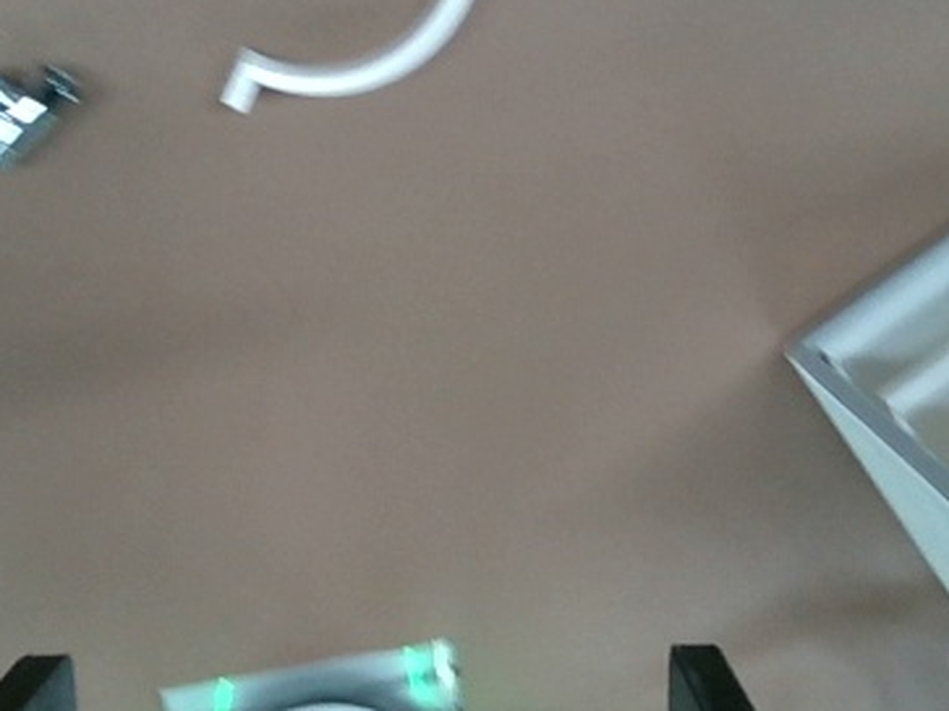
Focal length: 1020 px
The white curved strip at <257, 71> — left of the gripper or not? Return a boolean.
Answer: true
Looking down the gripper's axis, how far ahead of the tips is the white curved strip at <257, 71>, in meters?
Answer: The white curved strip at <257, 71>: 0.349 m.
